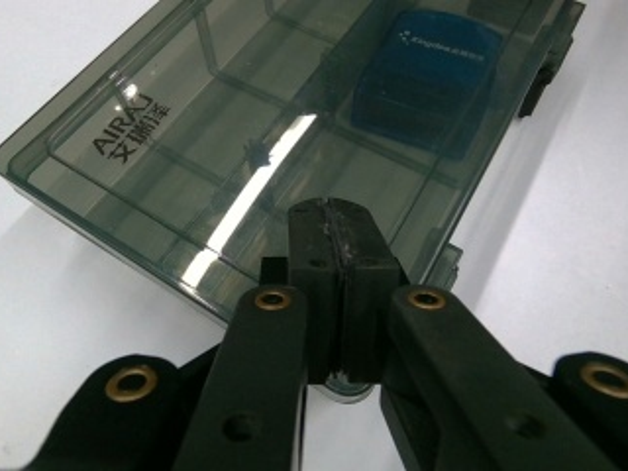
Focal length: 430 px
the surface at (240,246) depth (inches)	6.4
depth at the surface at (271,53) (inches)	8.2
the surface at (438,197) depth from viewpoint (inches)	6.8
d(the surface at (271,53), the surface at (591,350)) (inches)	7.2
the surface at (338,61) distance from viewpoint (inches)	6.6
distance from camera to the surface at (22,322) (inches)	6.0
the surface at (591,350) camera depth (inches)	5.8
camera-to-surface at (67,293) distance (inches)	6.2
